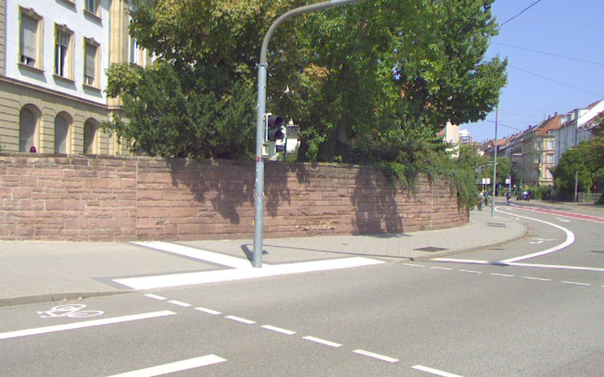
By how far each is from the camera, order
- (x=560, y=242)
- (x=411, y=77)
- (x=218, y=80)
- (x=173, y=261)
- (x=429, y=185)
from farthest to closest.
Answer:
1. (x=411, y=77)
2. (x=429, y=185)
3. (x=560, y=242)
4. (x=218, y=80)
5. (x=173, y=261)

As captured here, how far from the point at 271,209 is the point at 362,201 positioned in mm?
4014

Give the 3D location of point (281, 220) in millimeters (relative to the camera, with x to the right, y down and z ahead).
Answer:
(-666, 970, 18043)

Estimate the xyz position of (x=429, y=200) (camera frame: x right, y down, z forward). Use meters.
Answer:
(5.06, 0.46, 23.82)

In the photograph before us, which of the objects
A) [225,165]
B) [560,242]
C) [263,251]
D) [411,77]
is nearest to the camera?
[263,251]

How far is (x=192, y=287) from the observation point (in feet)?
30.6

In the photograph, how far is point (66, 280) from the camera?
9085 millimetres

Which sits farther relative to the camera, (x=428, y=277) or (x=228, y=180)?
(x=228, y=180)

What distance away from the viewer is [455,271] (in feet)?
40.4

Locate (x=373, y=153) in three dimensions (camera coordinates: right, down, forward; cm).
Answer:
(300, -141, 2498)

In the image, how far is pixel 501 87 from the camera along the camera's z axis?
40343 mm

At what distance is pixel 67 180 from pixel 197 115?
388cm

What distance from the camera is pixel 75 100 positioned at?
3219 cm

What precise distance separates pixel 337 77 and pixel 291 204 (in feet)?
14.0

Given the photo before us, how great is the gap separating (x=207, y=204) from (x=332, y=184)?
4638mm

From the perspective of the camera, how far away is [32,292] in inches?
310

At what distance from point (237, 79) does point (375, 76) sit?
5.43m

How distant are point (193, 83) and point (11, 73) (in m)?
15.8

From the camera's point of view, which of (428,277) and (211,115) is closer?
(428,277)

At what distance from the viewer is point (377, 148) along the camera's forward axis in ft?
82.2

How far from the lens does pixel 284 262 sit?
42.1ft

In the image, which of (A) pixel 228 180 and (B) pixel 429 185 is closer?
(A) pixel 228 180

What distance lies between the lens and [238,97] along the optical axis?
51.6 ft
